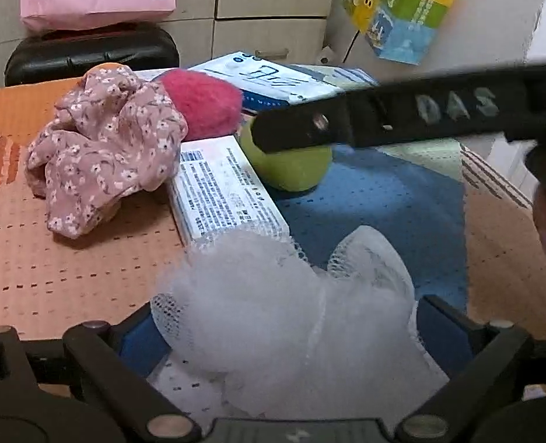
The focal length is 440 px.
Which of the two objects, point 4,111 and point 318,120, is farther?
point 4,111

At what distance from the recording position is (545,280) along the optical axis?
0.201 m

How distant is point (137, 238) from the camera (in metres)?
0.191

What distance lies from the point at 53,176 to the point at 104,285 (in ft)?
0.171

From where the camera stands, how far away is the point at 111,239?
18.8 cm

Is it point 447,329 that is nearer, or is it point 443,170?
point 447,329

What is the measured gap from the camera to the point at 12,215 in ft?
0.620

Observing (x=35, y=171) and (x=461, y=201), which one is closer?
(x=35, y=171)

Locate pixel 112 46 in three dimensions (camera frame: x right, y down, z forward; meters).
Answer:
(-0.306, -0.325, 0.733)

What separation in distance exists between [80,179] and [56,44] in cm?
71.5

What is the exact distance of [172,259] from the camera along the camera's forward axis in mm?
185

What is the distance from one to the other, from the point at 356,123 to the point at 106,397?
0.336 feet

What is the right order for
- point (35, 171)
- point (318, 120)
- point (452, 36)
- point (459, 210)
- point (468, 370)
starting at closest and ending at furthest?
point (468, 370) < point (318, 120) < point (35, 171) < point (459, 210) < point (452, 36)

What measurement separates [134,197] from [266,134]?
86 mm

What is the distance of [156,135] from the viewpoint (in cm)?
16.2

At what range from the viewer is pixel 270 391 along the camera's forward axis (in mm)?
109

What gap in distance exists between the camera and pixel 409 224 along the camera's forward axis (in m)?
0.223

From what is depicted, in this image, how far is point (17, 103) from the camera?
27.4cm

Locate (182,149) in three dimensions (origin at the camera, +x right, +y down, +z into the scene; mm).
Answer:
(-46, -36, 214)

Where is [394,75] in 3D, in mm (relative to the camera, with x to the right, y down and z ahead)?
(281, -339, 944)

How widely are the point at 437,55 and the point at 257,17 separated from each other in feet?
1.607

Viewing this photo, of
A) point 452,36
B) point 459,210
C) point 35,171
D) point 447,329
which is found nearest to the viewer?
point 447,329

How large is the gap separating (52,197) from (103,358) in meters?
0.111
